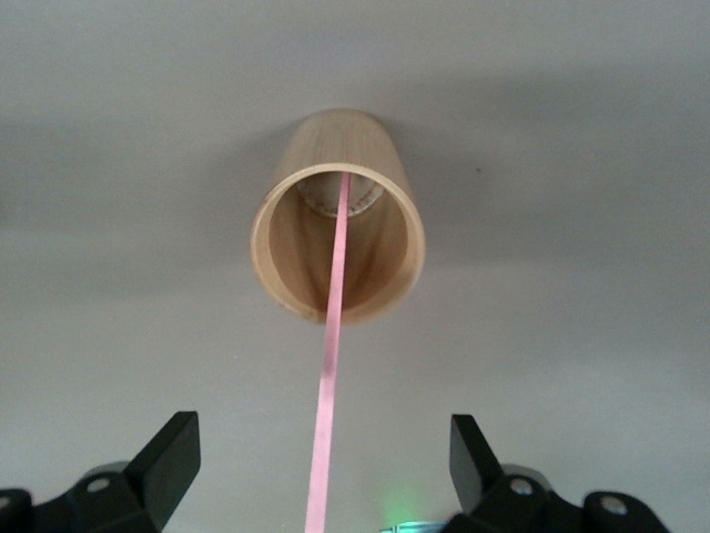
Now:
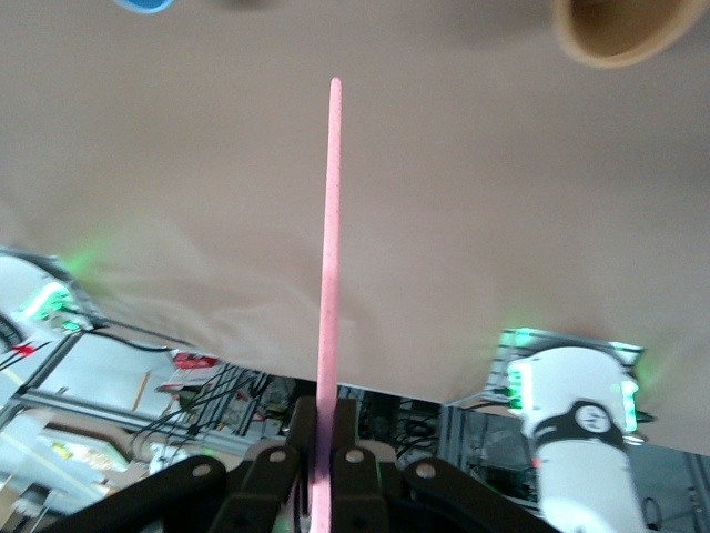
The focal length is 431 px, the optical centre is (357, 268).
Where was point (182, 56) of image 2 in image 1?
out of view
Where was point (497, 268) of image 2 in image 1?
[350, 474]
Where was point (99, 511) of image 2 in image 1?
on the gripper
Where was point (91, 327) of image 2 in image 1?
out of view
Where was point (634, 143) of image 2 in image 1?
[447, 337]
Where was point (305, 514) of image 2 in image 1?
moved
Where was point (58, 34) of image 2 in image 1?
out of view
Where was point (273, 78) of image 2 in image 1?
[4, 319]
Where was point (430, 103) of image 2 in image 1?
[212, 325]
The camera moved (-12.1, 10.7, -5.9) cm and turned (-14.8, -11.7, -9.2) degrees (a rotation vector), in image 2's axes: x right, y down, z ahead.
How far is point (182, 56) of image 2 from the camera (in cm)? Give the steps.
In image 1: out of view, so can't triangulate
Depth by eye ≈ 46.2 cm
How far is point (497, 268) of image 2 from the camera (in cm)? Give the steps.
In image 1: (350, 474)
Lens distortion: small
Corrected for the turn = (350, 474) rotated by (14.8, 11.7, 9.2) degrees = (414, 355)
Parallax in y = 355 − 268 = 87 px
Pixels from centre = 355 − 268 = 87 px
Depth = (focal length × move down − pixels from centre × move ahead) ÷ parallax = (431 × 10.7 − 87 × (-5.9)) ÷ 87 = (4611.7 − (-513.3)) ÷ 87 = 5125 ÷ 87 = 58.9 cm
